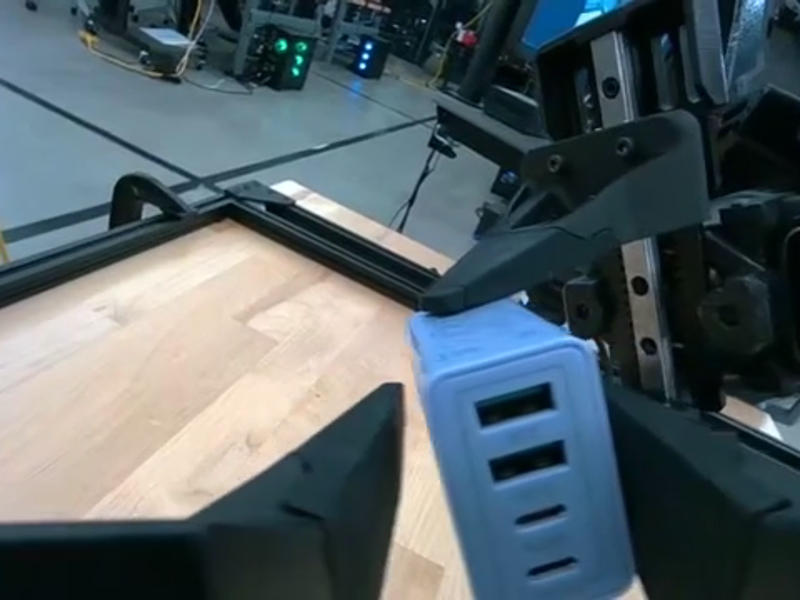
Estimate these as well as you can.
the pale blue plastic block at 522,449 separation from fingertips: 2.8 centimeters
